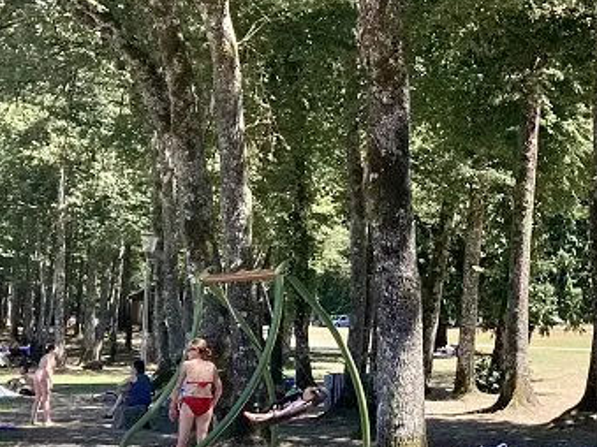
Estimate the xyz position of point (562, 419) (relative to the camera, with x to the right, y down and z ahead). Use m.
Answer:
(4.06, 3.03, 18.79)

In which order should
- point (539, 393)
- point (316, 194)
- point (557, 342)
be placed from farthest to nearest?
point (557, 342) > point (316, 194) > point (539, 393)

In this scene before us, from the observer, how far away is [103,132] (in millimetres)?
31683

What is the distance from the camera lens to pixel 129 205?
36837 millimetres

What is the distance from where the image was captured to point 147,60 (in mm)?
18756

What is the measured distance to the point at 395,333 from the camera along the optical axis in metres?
10.8

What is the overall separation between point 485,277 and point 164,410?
924 inches

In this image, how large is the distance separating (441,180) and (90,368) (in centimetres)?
1568

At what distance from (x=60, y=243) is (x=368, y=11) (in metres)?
23.6

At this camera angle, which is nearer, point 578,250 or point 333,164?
point 333,164

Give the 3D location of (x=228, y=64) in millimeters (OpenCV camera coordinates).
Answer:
(-827, -1949, 15738)

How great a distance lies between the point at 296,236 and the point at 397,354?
16210mm

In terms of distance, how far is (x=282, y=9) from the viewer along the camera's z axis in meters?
19.7

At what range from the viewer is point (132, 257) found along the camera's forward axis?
53.5 meters

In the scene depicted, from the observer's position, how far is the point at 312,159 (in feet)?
87.6

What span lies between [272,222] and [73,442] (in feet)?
46.6

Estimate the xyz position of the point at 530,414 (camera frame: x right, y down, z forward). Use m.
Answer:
(3.99, 3.30, 21.10)

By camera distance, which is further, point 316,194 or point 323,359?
point 323,359

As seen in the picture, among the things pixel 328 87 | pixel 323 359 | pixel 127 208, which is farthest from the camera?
pixel 323 359

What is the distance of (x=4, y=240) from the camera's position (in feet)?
155

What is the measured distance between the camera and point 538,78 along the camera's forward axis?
18.6 m

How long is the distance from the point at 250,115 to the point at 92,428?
21.3 ft

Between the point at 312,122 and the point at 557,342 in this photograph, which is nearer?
the point at 312,122
